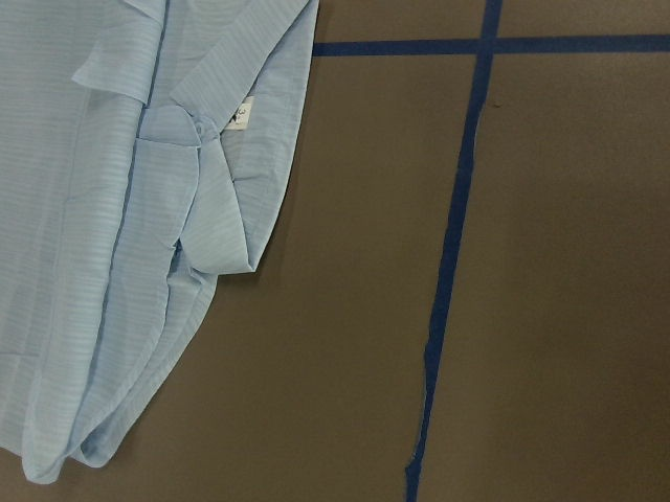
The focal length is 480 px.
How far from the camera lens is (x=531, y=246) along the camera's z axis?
10.68 inches

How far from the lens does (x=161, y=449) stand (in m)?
0.339

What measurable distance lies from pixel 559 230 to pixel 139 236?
29.0cm

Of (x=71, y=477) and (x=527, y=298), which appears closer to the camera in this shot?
(x=527, y=298)

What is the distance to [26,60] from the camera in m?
0.443

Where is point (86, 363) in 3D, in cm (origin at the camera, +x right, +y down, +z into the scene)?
(-19.0, 8.7, 36.8)

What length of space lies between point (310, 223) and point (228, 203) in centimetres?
6.3

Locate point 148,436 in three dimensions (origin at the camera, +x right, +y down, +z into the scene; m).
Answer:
(-0.134, 0.133, 0.344)

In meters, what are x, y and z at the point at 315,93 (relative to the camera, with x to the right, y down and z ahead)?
(-0.014, -0.107, 0.333)

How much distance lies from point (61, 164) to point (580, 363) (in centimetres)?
41.6

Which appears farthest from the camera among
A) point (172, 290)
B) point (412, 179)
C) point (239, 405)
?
point (172, 290)

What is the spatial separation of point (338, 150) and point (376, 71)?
0.187 feet

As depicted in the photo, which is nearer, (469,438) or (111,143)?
(469,438)

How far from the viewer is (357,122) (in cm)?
31.9

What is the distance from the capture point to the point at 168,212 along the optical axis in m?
0.358

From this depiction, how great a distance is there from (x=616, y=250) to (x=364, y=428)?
0.567 feet

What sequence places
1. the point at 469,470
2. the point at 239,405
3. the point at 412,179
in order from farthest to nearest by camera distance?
1. the point at 239,405
2. the point at 412,179
3. the point at 469,470

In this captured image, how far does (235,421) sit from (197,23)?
299mm

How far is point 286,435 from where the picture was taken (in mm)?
308

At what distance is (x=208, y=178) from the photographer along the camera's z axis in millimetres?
352

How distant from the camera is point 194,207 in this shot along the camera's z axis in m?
0.352

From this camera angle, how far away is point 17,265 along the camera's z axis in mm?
411

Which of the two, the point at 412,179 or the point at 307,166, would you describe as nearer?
the point at 412,179
